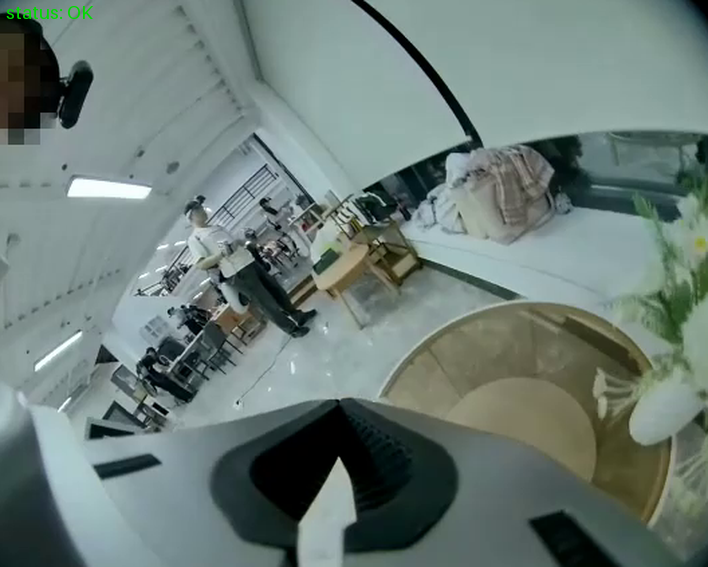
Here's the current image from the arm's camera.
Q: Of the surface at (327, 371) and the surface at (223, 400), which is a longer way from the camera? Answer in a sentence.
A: Of the surface at (327, 371) and the surface at (223, 400), the more remote from the camera is the surface at (223, 400).
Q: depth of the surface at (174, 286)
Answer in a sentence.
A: The distance from the camera to the surface at (174, 286) is 3.67 m.
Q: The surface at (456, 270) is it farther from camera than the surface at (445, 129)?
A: yes
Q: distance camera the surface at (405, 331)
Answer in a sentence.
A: Relative to the camera, the surface at (405, 331) sits at a depth of 1.27 m.
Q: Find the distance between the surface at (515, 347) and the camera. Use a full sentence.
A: The distance from the camera to the surface at (515, 347) comes out to 0.46 m.
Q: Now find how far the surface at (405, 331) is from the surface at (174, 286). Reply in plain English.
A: Straight-line distance, the surface at (174, 286) to the surface at (405, 331): 5.07 m.
